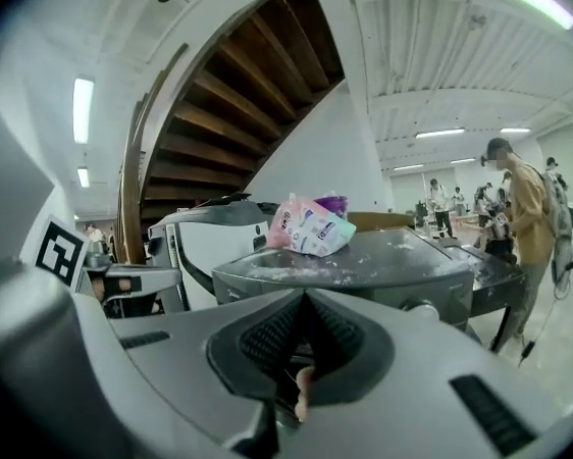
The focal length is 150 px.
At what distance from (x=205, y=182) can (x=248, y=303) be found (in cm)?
177.4

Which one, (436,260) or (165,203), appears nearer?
(436,260)

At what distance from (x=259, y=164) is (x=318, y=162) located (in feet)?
2.488

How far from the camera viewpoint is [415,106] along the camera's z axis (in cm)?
151.9

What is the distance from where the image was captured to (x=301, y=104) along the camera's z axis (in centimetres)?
140.9

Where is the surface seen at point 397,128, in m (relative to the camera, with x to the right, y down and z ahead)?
(2.266, -2.103, 2.281)

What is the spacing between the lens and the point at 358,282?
0.719ft

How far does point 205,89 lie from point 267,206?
1031 mm

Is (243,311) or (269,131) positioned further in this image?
(269,131)

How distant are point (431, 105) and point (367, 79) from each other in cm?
164.7

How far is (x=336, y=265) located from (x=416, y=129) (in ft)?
12.873

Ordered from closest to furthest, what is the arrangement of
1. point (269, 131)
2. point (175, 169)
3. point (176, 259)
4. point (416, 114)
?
point (176, 259)
point (175, 169)
point (269, 131)
point (416, 114)

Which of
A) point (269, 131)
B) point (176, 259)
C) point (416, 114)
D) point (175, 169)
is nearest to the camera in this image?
point (176, 259)

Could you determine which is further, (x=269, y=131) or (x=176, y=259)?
(x=269, y=131)

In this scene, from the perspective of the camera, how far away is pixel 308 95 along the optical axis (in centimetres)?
126.9

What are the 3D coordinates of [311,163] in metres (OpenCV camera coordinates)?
(0.268, -0.731, 1.586)

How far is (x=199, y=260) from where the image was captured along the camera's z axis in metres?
0.635

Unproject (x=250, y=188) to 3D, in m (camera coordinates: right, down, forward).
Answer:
(-0.487, -0.540, 1.977)

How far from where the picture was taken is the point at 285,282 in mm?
275

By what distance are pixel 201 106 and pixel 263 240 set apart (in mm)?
1147

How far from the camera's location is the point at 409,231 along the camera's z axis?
18.01 inches

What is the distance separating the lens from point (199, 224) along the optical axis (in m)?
0.625

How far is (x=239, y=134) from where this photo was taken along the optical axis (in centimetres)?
132.6
